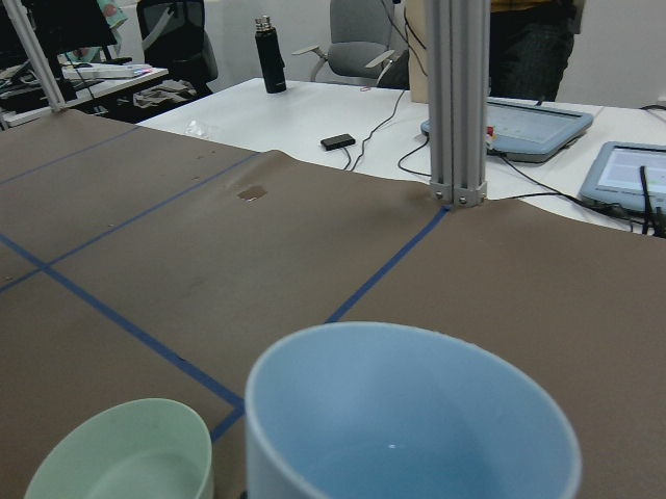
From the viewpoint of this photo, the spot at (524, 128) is 83.1 cm away.
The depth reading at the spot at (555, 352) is 40.1 cm.
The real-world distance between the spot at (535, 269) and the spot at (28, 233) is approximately 72.0 cm.
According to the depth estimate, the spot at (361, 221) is 62.2 cm from the camera.
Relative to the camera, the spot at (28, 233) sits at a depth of 73.7 cm.
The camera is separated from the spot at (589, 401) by 35.9 cm.
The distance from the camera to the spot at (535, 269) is 49.3 cm.
